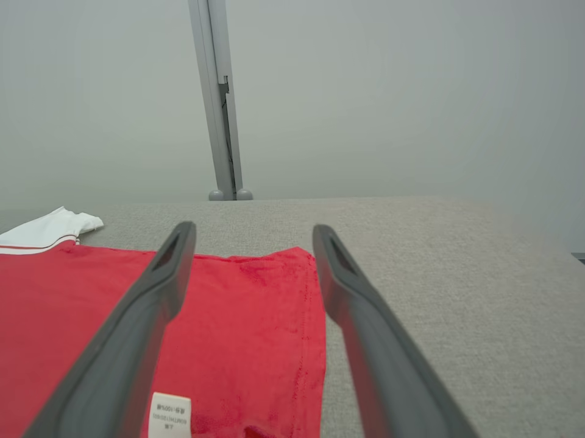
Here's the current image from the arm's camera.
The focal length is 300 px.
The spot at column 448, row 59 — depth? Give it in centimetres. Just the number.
57.6

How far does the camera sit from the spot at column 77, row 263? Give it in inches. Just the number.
11.3

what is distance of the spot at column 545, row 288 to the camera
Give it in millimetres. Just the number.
281

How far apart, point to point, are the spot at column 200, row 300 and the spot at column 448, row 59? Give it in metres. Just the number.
0.616

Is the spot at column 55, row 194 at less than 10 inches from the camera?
no

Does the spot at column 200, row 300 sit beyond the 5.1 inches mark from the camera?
yes

